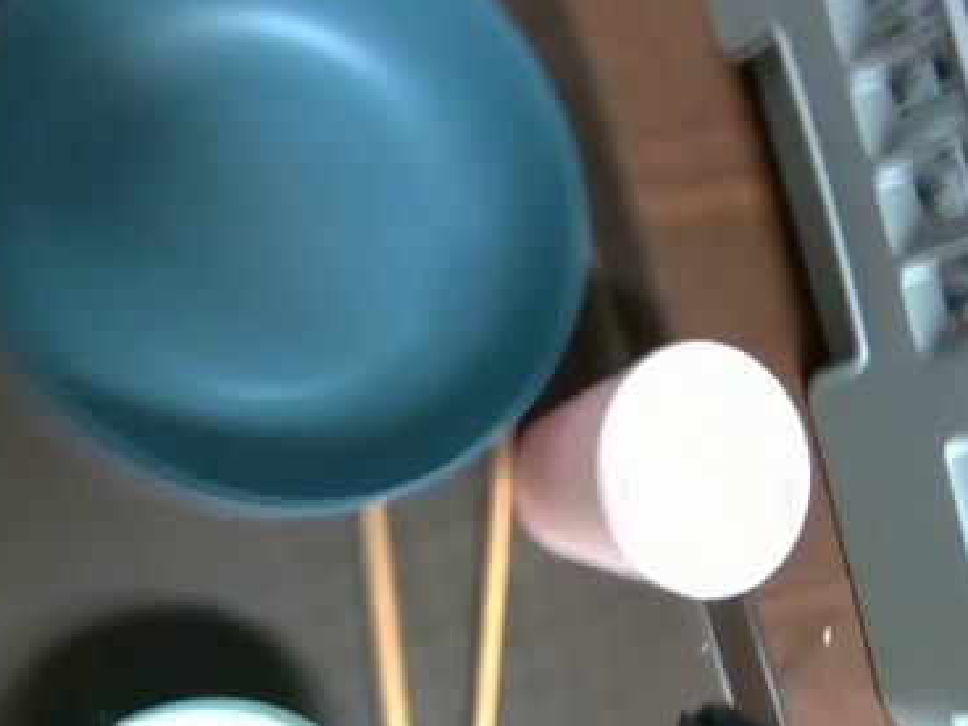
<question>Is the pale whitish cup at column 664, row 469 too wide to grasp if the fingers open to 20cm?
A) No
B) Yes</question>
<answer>A</answer>
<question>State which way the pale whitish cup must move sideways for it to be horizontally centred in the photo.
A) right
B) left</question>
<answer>B</answer>
